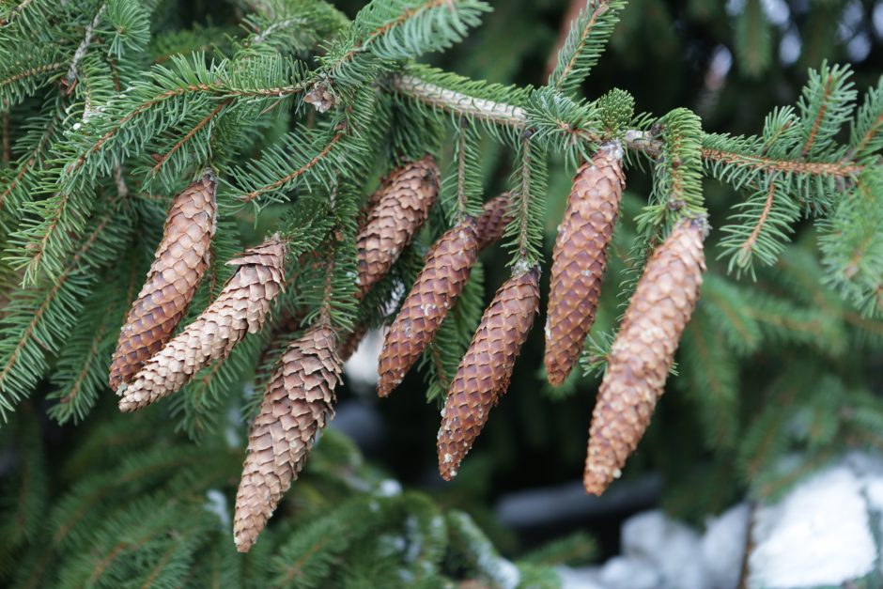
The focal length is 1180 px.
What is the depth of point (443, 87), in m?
0.625
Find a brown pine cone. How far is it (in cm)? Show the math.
Position in the image: (643, 352)
Edges: (593, 493), (694, 219)
Size in the image = √((694 - 593)² + (493 - 219)²) = 292 px
Actual size ≈ 12.5 cm
Distance = focal length · actual size / size in the image = 1180 · 12.5 / 292 = 50.5 cm
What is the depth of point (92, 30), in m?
0.608
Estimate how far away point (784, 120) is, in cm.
55.3
